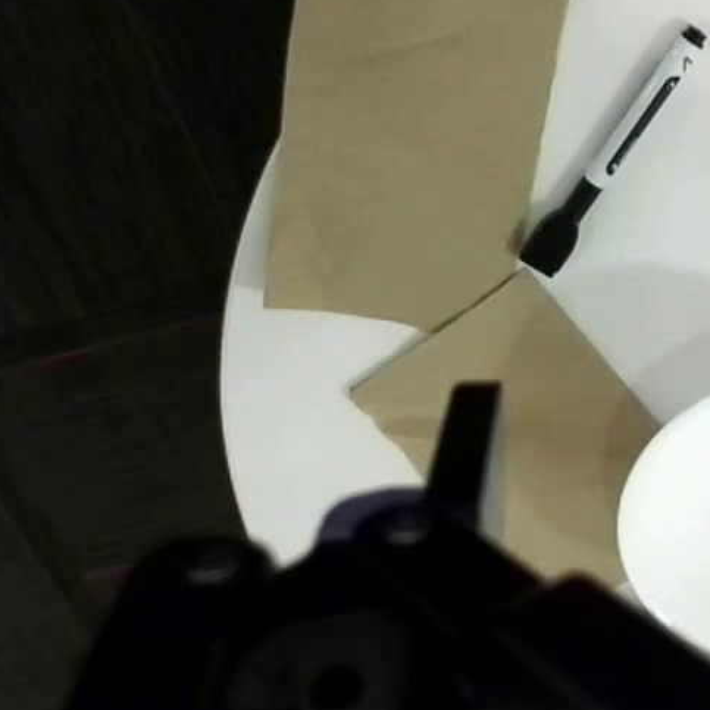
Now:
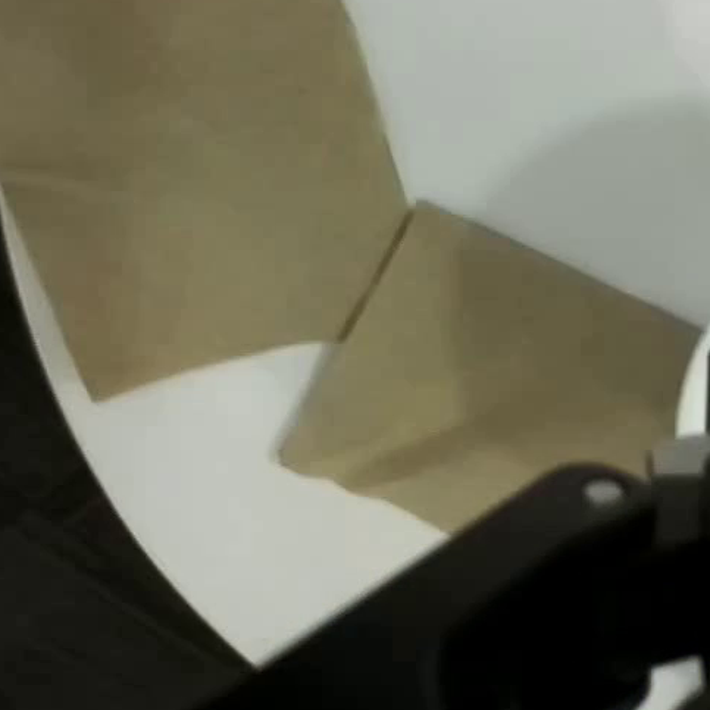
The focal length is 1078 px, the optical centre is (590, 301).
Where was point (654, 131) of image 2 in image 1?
[680, 286]
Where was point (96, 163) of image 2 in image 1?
[349, 166]
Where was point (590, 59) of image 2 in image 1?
[663, 229]
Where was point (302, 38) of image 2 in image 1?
[506, 148]
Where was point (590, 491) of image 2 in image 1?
on the gripper
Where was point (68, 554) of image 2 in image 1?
out of view
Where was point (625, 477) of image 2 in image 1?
on the gripper
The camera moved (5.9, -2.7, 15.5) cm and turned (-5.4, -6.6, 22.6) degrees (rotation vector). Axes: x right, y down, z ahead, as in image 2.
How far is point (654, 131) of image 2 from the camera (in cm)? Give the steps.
Same point in image 1: (680, 286)
Lens distortion: small
With the camera's turn undone = (680, 286) rotated by (5.4, 6.6, -22.6) degrees = (772, 127)
Parallax in x = 772 − 654 = 118 px
Pixels from centre = 772 − 590 = 182 px
Depth = (focal length × move right − pixels from centre × move ahead) ÷ parallax = (1078 × 5.9 − 182 × 15.5) ÷ 118 = (6360.2 − 2821) ÷ 118 = 3539.2 ÷ 118 = 30.0 cm
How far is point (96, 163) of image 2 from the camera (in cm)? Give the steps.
Same point in image 1: (349, 166)
Lens distortion: small
With the camera's turn undone = (349, 166) rotated by (5.4, 6.6, -22.6) degrees = (419, 147)
Parallax in x = 419 − 96 = 323 px
Pixels from centre = 419 − 590 = -171 px
Depth = (focal length × move right − pixels from centre × move ahead) ÷ parallax = (1078 × 5.9 − (-171) × 15.5) ÷ 323 = (6360.2 − (-2650.5)) ÷ 323 = 9010.7 ÷ 323 = 27.9 cm
